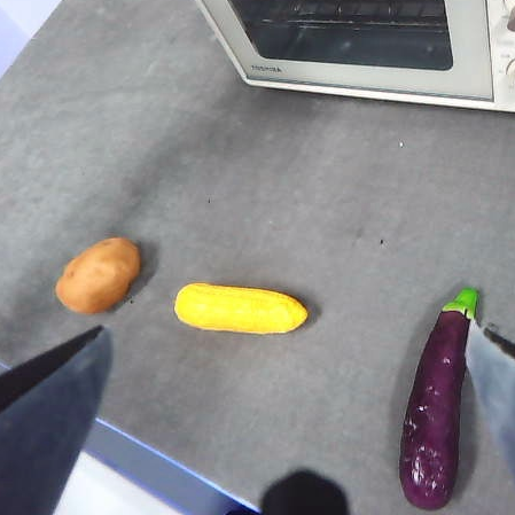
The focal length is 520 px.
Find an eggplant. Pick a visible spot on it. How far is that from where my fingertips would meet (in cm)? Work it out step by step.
Where the fingertips would meet: pixel (301, 362), depth ≈ 12.3 cm
Eggplant: pixel (429, 446), depth ≈ 35.9 cm
Forward = object depth - fingertip depth = 35.9 - 12.3 = 23.6 cm
Right of the fingertips ≈ 9.1 cm
Down from the fingertips ≈ 11.5 cm
Straight-line distance = √(forward² + right² + down²) = √(23.6² + 9.1² + 11.5²) = 27.8 cm
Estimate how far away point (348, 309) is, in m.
0.471
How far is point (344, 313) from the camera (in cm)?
47.1
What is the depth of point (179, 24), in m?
0.784
